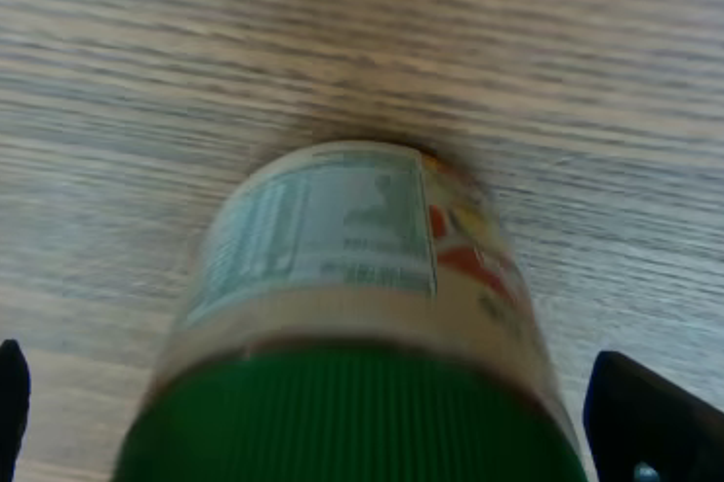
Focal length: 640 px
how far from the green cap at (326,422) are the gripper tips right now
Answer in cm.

2.9 centimetres

